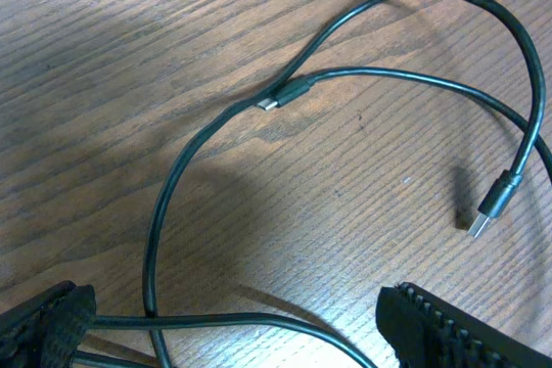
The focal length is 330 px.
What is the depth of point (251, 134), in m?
0.172
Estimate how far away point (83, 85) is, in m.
0.168
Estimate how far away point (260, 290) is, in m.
0.156
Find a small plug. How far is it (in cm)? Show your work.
Pixel: (500, 193)
Opposite edges: (473, 237), (512, 174)
Size in the image = √((512 − 473)² + (237 − 174)²) = 74 px
Real size ≈ 3.6 cm
Distance from the camera = focal length × real size ÷ size in the image = 330 × 3.6 ÷ 74 = 16.1 cm
